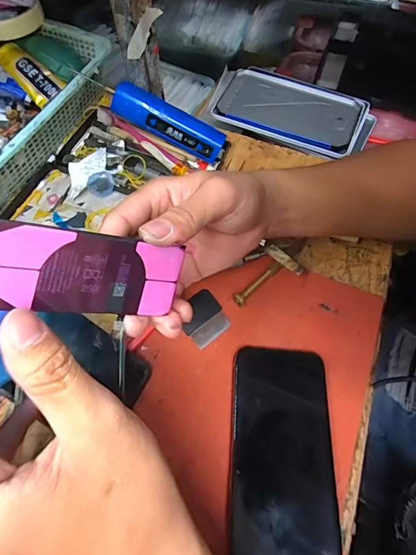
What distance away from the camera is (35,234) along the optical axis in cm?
18.2

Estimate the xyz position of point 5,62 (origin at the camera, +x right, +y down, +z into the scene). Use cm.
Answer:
(-23.2, -24.7, 38.9)

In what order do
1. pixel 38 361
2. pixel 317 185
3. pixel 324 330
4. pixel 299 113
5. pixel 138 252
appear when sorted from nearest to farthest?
pixel 38 361 < pixel 138 252 < pixel 317 185 < pixel 324 330 < pixel 299 113

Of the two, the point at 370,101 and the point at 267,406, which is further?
the point at 370,101

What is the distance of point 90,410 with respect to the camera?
0.590 ft

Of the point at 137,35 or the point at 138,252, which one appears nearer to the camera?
the point at 138,252

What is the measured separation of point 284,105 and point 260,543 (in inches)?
17.35

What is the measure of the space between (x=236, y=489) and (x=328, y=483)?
6.5cm

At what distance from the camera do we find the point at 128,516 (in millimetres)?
182

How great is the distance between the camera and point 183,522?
198 mm

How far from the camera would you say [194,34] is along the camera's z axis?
656 millimetres

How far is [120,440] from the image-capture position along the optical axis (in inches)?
7.18

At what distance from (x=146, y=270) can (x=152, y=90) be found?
26.9 centimetres

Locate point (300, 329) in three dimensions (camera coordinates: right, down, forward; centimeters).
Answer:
(8.1, 4.1, 34.7)

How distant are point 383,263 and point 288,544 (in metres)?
0.24

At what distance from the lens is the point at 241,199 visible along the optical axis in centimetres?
24.4

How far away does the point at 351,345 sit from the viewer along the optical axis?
34.2cm

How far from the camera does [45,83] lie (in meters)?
0.40

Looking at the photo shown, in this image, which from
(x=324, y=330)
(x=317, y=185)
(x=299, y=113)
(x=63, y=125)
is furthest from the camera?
(x=299, y=113)

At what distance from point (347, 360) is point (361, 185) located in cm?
15.0

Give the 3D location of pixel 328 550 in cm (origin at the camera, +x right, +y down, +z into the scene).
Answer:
(7.8, 17.0, 28.7)

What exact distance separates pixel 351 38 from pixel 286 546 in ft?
1.95

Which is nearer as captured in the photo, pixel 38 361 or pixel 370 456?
pixel 38 361
